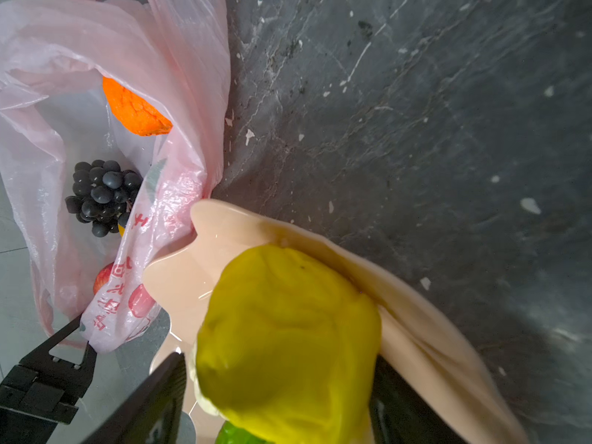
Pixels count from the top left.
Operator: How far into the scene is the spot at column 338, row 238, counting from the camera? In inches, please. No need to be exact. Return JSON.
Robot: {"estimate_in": 6}
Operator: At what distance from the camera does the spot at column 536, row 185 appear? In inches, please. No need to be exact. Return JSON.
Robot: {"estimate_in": 4}
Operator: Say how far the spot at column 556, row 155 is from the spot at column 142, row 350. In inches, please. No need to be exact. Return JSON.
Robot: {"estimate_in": 22}
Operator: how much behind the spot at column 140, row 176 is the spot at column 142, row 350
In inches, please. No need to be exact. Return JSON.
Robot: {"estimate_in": 5}
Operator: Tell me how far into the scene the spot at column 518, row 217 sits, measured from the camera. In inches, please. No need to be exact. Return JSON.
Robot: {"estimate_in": 4}
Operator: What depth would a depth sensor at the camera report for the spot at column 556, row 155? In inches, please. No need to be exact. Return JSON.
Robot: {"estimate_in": 4}
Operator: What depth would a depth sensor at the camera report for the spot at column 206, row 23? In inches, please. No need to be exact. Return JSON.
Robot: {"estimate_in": 6}
